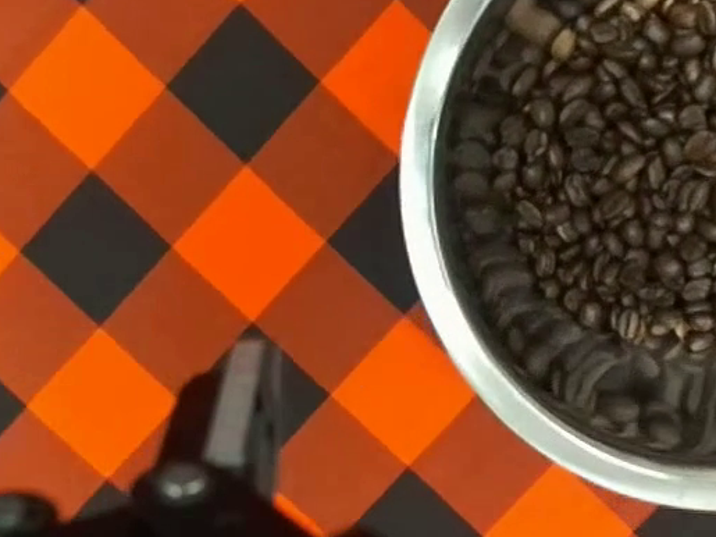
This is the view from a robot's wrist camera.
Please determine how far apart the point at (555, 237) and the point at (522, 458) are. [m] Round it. Around 0.09 m.
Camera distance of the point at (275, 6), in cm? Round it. Around 36 cm.
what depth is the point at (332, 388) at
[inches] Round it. Around 15 in.
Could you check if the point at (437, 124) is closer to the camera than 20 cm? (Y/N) N.
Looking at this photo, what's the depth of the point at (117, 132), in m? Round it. Around 0.37 m.
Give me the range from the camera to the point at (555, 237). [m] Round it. Around 0.36 m.
